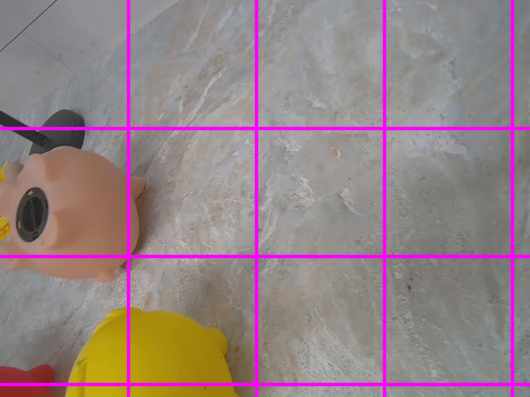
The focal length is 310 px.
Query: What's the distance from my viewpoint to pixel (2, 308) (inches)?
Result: Its depth is about 17.6 inches.
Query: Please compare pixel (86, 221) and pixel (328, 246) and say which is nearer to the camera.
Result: I'd say pixel (328, 246).
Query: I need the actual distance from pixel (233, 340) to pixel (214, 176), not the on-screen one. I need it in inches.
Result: My estimate is 5.9 inches.
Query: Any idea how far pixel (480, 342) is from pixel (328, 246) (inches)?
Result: 4.4 inches
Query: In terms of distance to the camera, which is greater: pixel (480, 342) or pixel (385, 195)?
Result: Looks like pixel (385, 195).
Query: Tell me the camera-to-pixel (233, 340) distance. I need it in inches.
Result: About 9.8 inches from the camera.
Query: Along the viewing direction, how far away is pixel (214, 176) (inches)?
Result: Depth: 12.8 inches.
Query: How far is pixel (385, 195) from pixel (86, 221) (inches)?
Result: Approximately 9.7 inches.
